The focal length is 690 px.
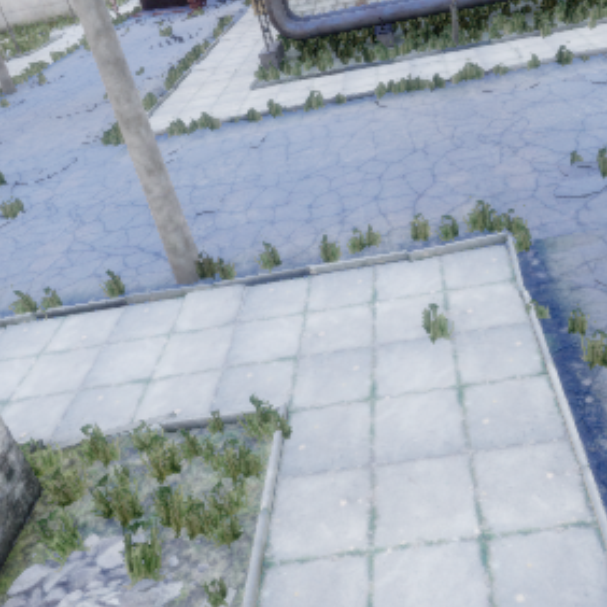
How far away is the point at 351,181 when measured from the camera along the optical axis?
44.0 ft

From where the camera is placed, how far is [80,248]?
542 inches

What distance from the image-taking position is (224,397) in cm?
879

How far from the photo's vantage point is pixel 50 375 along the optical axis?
10.2m

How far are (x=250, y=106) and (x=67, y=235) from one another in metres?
7.43

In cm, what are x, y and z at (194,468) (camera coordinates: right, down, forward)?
(-113, 174, 790)

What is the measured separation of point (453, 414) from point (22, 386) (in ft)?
19.9

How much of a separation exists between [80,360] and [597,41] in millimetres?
15494

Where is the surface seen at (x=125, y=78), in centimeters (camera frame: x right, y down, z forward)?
(-246, -321, 977)

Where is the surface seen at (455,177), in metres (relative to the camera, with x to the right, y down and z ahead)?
(2.86, -2.39, 12.45)

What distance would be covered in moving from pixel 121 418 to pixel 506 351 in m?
4.78

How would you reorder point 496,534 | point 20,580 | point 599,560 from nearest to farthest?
point 599,560 < point 496,534 < point 20,580

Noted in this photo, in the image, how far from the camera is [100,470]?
27.2ft

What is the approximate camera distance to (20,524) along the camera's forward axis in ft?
25.6

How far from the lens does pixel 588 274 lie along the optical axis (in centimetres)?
893

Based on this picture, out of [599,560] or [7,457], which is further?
[7,457]

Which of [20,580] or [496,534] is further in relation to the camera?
[20,580]

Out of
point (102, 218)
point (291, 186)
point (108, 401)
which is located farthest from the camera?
point (102, 218)

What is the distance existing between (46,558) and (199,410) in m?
2.18

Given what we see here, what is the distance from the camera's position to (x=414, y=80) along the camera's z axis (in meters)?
17.2

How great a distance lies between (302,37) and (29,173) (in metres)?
9.58

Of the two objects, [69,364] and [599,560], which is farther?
[69,364]

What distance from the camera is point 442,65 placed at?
1888 centimetres
